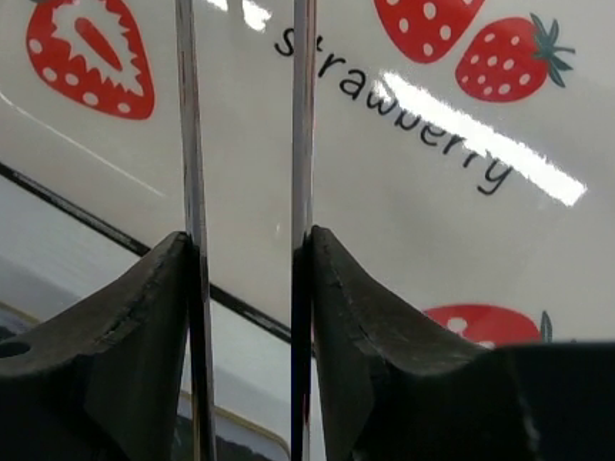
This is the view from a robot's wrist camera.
Is the gripper pointing at the strawberry-printed tray @ x=520, y=97 tightly enough, meaning within 4 centimetres?
No
Is the strawberry-printed tray @ x=520, y=97 still farther away than 4 centimetres along the line the tool tip is pointing?
Yes
